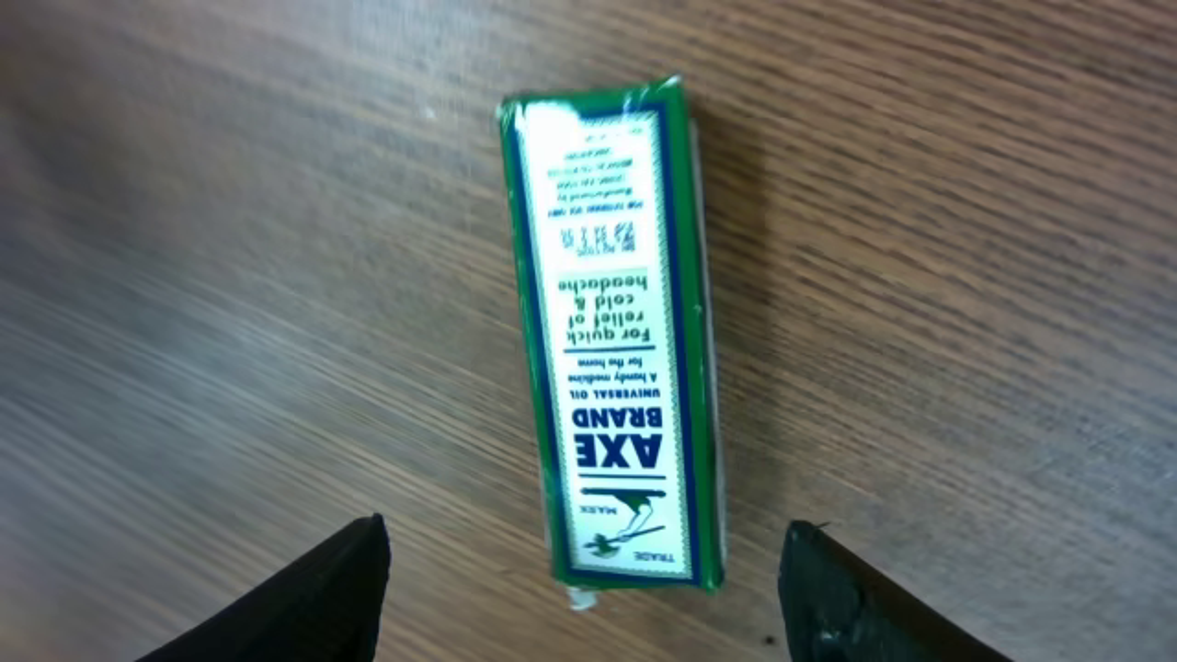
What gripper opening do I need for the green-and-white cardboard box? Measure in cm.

3.3

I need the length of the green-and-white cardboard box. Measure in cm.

9.1

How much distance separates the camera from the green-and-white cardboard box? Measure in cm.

9.7

